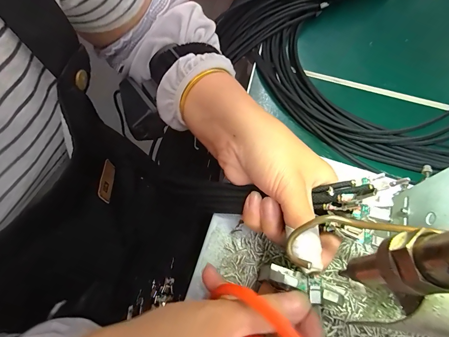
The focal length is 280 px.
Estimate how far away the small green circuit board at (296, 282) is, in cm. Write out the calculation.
Opposite edges: (260, 268), (343, 304)
Actual size ≈ 5.7 cm
Size in the image = √((343 - 260)² + (304 - 268)²) = 90 px
Depth = focal length × actual size / size in the image = 280 × 5.7 / 90 = 17.7 cm
